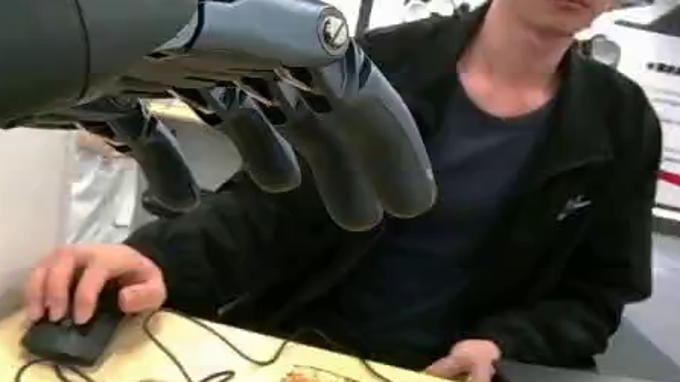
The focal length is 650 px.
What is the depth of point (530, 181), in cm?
72.8
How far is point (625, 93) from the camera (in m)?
0.741
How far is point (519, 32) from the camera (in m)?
0.669
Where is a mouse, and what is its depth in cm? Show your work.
Position in the image: (60, 341)
Opposite edges: (36, 357), (121, 317)
Size in pixels = sqrt((121 - 36)^2 + (357 - 317)^2) = 94 px
Physical size: about 7.1 cm
Depth = focal length * physical size / size in pixels = 650 * 7.1 / 94 = 49.1 cm
